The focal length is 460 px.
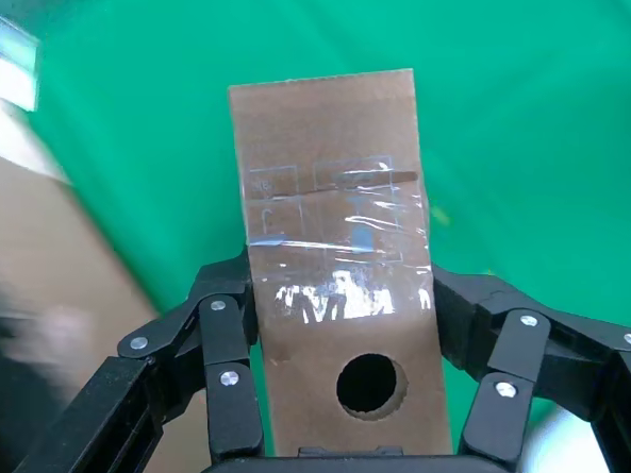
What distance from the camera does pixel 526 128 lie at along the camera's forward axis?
48.7 cm

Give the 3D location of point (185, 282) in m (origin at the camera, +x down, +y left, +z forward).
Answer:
(0.046, 0.130, 0.456)

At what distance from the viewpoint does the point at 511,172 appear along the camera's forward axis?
1.586 feet

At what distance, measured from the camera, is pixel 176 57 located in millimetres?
466

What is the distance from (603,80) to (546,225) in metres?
0.165

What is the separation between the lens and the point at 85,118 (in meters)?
0.456

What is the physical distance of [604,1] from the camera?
498mm

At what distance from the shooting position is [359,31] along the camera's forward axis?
18.87 inches

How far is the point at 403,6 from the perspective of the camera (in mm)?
483

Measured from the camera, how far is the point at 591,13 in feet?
1.628

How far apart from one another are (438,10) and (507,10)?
0.072m

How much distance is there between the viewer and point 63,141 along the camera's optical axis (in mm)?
453

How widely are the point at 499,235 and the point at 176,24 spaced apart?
1.294 ft

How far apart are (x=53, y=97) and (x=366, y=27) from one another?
327mm

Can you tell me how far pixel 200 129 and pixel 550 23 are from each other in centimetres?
38.0

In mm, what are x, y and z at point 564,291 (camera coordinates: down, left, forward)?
(57, -253, 482)

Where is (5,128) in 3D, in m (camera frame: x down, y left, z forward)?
(-0.110, 0.313, 0.451)

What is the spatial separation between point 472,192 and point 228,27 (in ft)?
0.993
